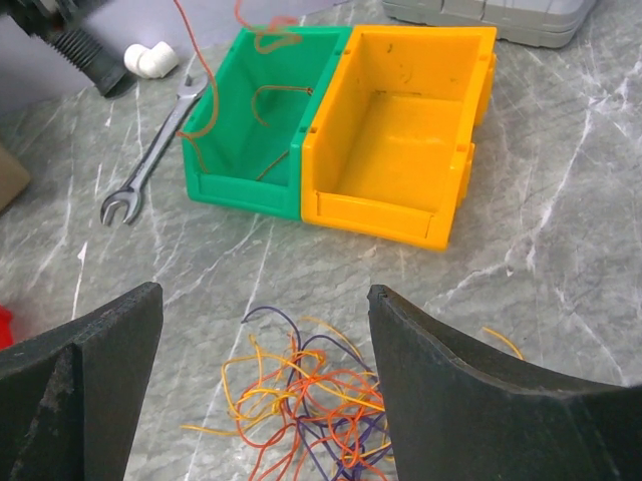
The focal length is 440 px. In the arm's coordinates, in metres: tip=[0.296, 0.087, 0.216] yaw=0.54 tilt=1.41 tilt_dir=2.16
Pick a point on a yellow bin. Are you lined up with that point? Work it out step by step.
Yellow bin: pixel (388, 149)
Where the gripper would land if it went straight down: (361, 400)
Offset right in the image ≈ 0.048 m
Offset up in the image ≈ 0.223 m
Image right, in the arm's axes = (cos(yaw), sin(yaw)) = (cos(0.54), sin(0.54)) = (0.858, 0.514)
Image up, in the arm's axes = (-sin(yaw), cos(yaw)) = (-0.514, 0.858)
Move = offset right × image right + offset up × image up = 0.048 × (0.858, 0.514) + 0.223 × (-0.514, 0.858) = (-0.073, 0.216) m
New position = tip + move = (0.296, 0.087) + (-0.073, 0.216) = (0.223, 0.303) m
Length of the move = √((-0.073)² + 0.216²) = 0.228 m
Lined up (within 0.02 m)? 0.228 ≥ 0.02, so no
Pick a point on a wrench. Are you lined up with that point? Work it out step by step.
Wrench: pixel (125, 197)
Where the gripper would land if it went straight down: (361, 400)
Offset right in the image ≈ -0.238 m
Offset up in the image ≈ 0.227 m
Image right, in the arm's axes = (cos(yaw), sin(yaw)) = (cos(0.54), sin(0.54)) = (0.858, 0.514)
Image up, in the arm's axes = (-sin(yaw), cos(yaw)) = (-0.514, 0.858)
Move = offset right × image right + offset up × image up = -0.238 × (0.858, 0.514) + 0.227 × (-0.514, 0.858) = (-0.321, 0.072) m
New position = tip + move = (0.296, 0.087) + (-0.321, 0.072) = (-0.025, 0.159) m
Length of the move = √((-0.321)² + 0.072²) = 0.329 m
Lined up (within 0.02 m)? 0.329 ≥ 0.02, so no
